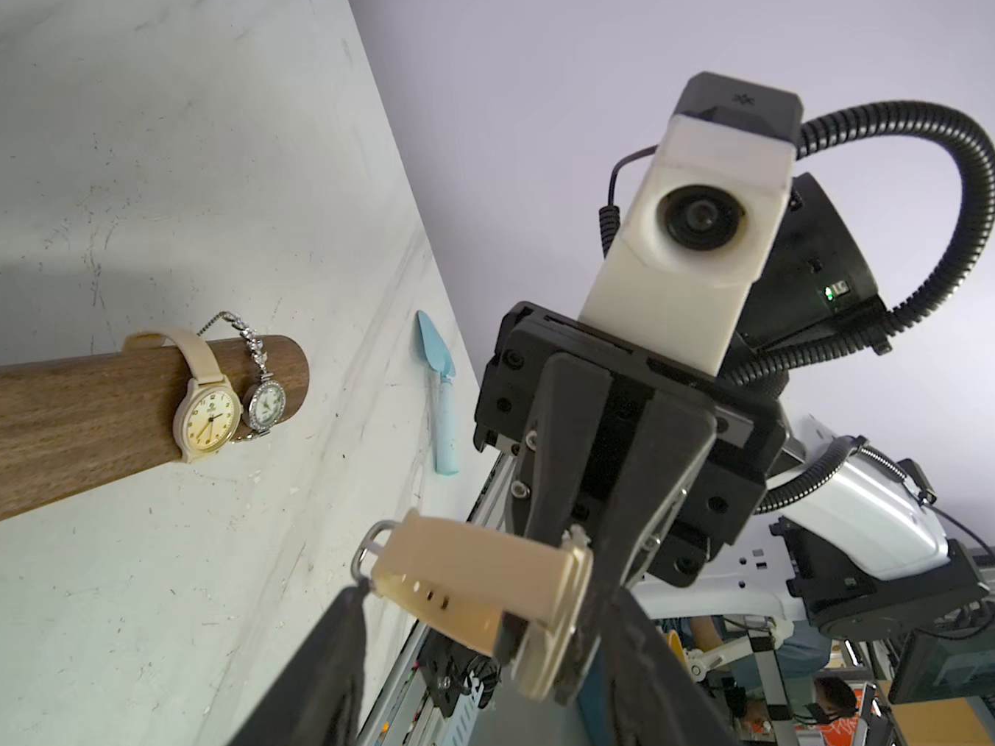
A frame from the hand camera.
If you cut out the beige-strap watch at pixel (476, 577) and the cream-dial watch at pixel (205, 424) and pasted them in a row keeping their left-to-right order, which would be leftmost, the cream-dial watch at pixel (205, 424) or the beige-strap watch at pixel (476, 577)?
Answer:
the cream-dial watch
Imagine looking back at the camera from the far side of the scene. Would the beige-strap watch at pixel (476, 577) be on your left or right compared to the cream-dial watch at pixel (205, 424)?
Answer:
left
